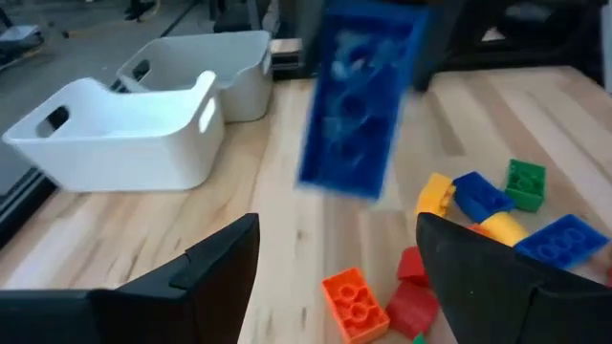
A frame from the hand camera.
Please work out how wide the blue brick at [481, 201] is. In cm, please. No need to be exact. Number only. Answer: 5
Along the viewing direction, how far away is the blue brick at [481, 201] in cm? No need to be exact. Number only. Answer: 28
